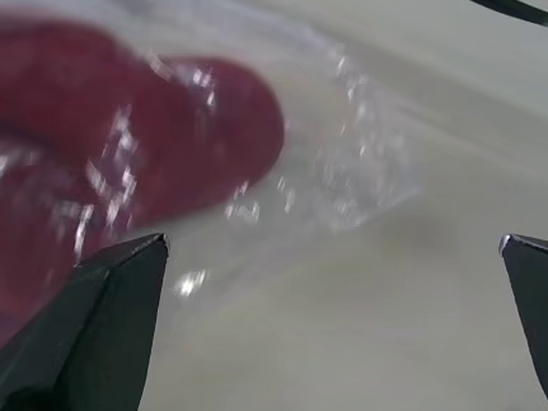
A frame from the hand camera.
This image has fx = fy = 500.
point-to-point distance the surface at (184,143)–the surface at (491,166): 20 cm
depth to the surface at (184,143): 24 cm
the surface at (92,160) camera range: 22 cm
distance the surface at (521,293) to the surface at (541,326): 1 cm
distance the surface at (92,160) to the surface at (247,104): 9 cm
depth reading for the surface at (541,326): 9 cm
